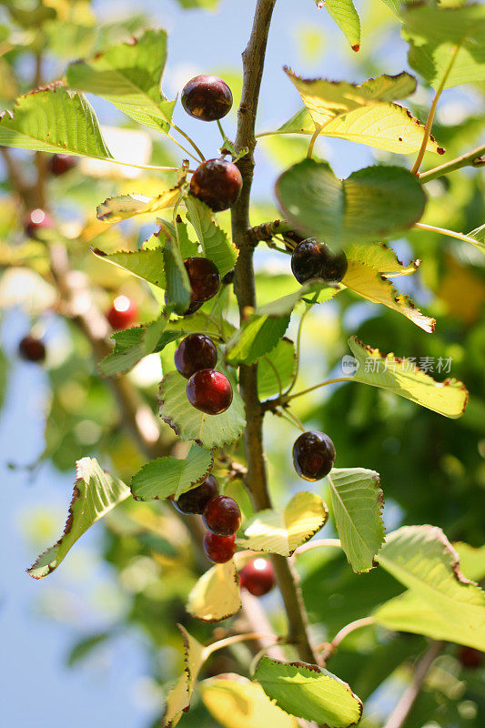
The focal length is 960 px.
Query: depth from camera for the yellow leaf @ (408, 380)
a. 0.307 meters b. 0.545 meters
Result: a
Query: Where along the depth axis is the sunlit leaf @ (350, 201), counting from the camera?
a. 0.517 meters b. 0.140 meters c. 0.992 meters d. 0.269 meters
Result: d
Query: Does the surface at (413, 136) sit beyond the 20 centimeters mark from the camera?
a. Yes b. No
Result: a
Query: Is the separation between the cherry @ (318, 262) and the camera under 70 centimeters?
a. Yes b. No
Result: a
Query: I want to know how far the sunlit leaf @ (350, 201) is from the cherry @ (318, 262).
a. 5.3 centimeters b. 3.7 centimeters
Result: b
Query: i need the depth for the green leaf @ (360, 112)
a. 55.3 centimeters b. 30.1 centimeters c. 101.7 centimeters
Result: b
